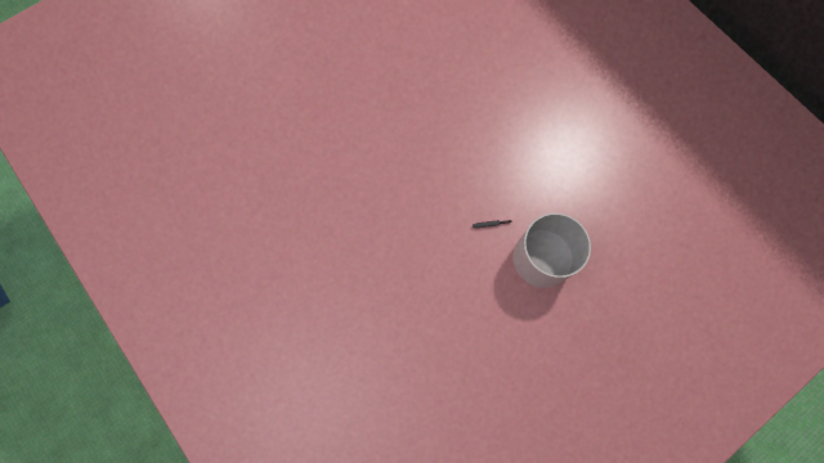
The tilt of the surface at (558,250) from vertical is 90°.
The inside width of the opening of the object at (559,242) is 3.1 in.
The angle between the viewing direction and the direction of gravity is 16°.
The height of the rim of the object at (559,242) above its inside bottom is 2.7 in.
